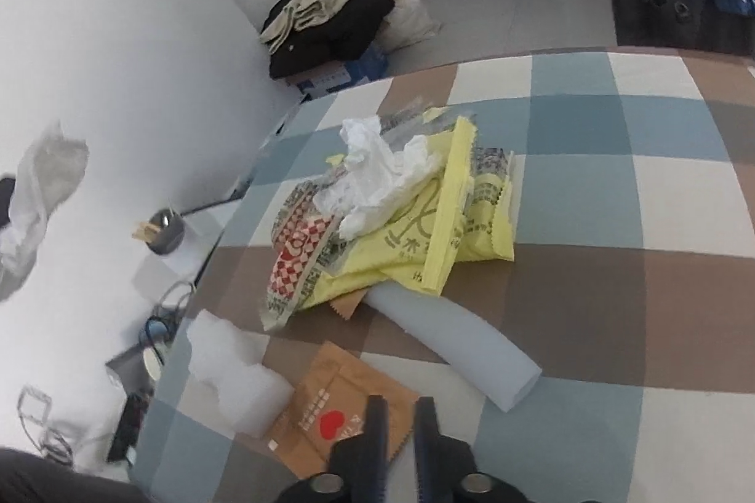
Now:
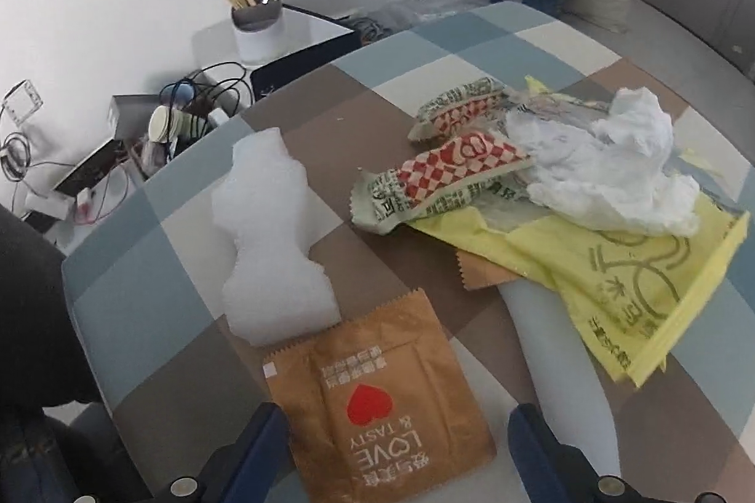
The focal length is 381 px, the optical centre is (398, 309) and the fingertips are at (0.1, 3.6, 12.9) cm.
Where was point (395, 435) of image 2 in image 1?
[353, 430]
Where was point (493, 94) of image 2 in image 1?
[307, 191]
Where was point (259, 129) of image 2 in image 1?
[195, 316]
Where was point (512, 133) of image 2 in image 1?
[321, 209]
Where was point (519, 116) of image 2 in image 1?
[321, 194]
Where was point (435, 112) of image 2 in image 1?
[275, 234]
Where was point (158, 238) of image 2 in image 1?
[179, 418]
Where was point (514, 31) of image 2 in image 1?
[315, 128]
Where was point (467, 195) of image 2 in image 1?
[319, 266]
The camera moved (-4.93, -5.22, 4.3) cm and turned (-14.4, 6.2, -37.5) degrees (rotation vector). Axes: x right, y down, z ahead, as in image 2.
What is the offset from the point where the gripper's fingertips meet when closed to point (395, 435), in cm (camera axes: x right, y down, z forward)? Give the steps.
In image 1: (353, 430)
Lens distortion: small
Without the rotation = (353, 430) rotated by (14.4, -6.2, 37.5) degrees = (281, 274)
Shift in y = 274 - 435 = -161 px
Pixels from centre = 274 - 309 = -35 px
Depth = (focal length * move down - pixels from centre * move ahead) / shift = (381 * (-5.22) - (-35) * 4.3) / (-161) = (-1988.82 - (-150.5)) / (-161) = -1838.32 / (-161) = 11.4 cm
Right of the camera = (x - centre x) * depth / focal length = (395 - 398) * 11.4 / 381 = -0.1 cm
Down from the camera = (y - centre y) * depth / focal length = (435 - 309) * 11.4 / 381 = 3.8 cm
Offset = (right, down, depth) - fingertips = (-0.1, 3.8, 11.4) - (0.1, 3.6, 12.9) = (-0.2, 0.2, -1.5) cm
Between the fingers? yes
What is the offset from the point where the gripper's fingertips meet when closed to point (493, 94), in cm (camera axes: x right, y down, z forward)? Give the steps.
In image 1: (307, 191)
Lens distortion: too large to triangulate
Depth by eye ~ 15.3 cm
Right of the camera ~ 4.4 cm
Down from the camera ~ -10.0 cm
Offset = (right, down, depth) - fingertips = (4.4, -10.0, 15.3) - (0.1, 3.6, 12.9) = (4.3, -13.6, 2.4) cm
Between the fingers? no
